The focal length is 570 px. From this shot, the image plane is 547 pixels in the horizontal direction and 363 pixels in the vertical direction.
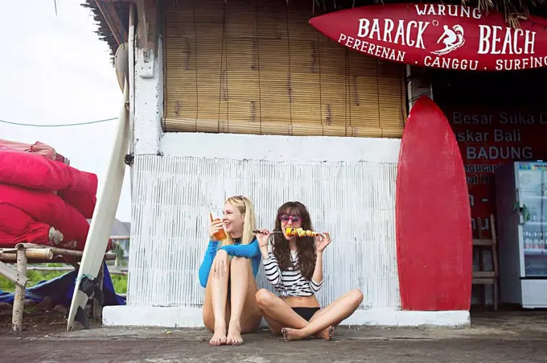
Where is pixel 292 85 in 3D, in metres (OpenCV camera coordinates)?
(0.17, -0.84, 5.06)

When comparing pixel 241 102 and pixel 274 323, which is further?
pixel 241 102

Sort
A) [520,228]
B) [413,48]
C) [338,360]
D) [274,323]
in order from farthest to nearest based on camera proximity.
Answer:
1. [520,228]
2. [413,48]
3. [274,323]
4. [338,360]

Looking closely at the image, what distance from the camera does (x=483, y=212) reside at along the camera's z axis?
7320mm

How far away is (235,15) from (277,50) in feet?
1.59

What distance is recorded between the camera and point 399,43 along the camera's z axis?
457 centimetres

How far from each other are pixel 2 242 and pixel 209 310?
192 cm

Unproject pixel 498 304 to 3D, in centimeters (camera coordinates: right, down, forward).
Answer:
(276, 151, 705)

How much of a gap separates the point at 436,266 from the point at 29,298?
14.1 ft

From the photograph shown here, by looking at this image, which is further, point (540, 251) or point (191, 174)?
point (540, 251)

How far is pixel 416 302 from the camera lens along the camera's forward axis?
467 cm

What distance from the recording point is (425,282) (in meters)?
4.67

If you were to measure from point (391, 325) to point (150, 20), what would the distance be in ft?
10.5

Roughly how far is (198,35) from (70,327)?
264 centimetres

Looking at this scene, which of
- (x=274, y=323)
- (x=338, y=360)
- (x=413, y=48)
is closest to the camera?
(x=338, y=360)

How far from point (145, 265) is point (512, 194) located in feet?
14.7

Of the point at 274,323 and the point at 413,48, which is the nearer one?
the point at 274,323

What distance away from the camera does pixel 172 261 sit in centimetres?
464

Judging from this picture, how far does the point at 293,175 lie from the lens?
16.0 ft

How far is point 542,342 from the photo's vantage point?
3812 mm

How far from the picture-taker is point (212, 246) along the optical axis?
13.4 feet

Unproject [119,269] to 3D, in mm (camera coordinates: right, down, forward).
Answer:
(-3274, 1864, 12203)

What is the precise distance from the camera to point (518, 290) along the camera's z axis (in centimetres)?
666
